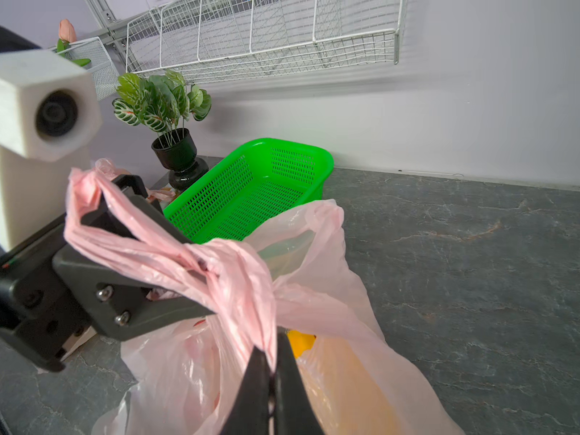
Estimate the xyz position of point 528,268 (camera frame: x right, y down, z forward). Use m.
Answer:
(0.349, 0.070, 0.394)

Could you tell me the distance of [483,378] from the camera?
0.32 meters

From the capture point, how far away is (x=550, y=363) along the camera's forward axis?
318 millimetres

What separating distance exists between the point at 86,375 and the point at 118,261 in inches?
18.31

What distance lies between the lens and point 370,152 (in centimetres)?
59.3

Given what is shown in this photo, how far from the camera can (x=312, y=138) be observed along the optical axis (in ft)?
2.07

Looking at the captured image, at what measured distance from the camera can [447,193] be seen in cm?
51.7

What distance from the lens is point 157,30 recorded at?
1.901 feet

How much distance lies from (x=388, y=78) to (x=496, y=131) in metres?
0.21

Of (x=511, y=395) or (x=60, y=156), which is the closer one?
(x=60, y=156)

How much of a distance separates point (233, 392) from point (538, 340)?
0.43m

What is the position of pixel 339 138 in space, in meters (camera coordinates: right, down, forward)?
(0.117, -0.179, 0.602)

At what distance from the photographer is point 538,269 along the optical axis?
15.39 inches

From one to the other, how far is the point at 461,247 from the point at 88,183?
50.3cm

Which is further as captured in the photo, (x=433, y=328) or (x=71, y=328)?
(x=433, y=328)

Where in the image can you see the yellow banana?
(301, 341)

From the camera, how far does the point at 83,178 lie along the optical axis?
0.10 m

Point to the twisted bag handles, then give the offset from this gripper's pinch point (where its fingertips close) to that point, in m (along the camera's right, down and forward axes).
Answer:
(182, 260), offset (-0.035, -0.033, -0.003)
